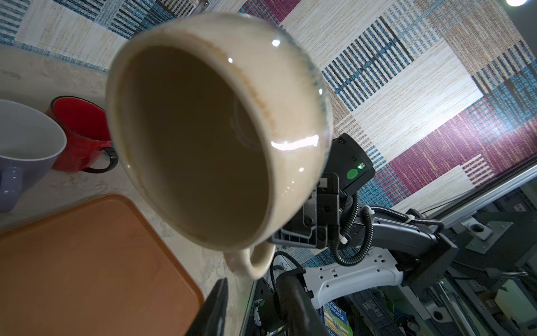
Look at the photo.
To line the gripper up with the red mug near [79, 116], it should move 309 millimetres to the left and 7 millimetres up.
The gripper's remaining advance to be level with the red mug is 272 millimetres.
